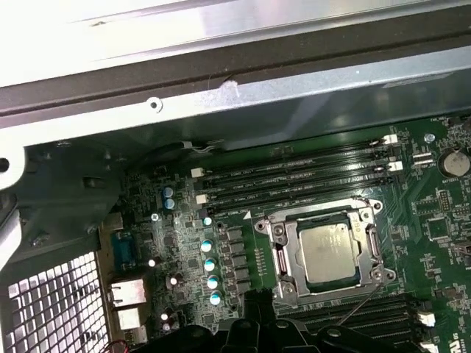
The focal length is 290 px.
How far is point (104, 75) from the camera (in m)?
0.086
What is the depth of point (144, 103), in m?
0.087
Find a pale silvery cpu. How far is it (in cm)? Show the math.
Location: (329, 252)
Opposite edges: (297, 257), (359, 248)
Span in the image = √((359 − 297)² + (257 − 248)²) = 63 px
Actual span ≈ 4.9 cm
Distance = focal length × actual span / span in the image = 290 × 4.9 / 63 = 22.6 cm
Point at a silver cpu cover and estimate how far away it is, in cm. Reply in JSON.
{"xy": [288, 257], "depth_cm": 22.5}
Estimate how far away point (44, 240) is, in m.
0.126
